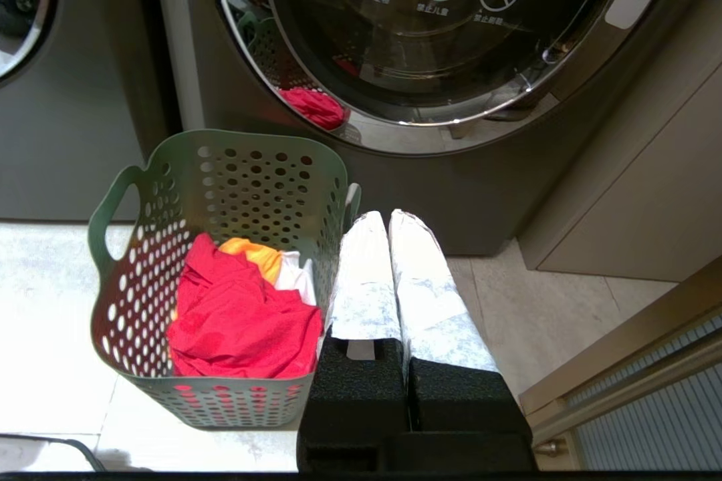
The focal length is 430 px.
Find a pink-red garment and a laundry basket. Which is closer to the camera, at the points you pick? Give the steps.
Pink-red garment: pixel (321, 109), depth ≈ 62.9 cm
Laundry basket: pixel (229, 184), depth ≈ 71.4 cm
Comparison: 62.9 < 71.4
Closer to the camera: pink-red garment
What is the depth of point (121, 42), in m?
0.58
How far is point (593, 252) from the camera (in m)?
0.91
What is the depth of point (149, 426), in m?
0.66
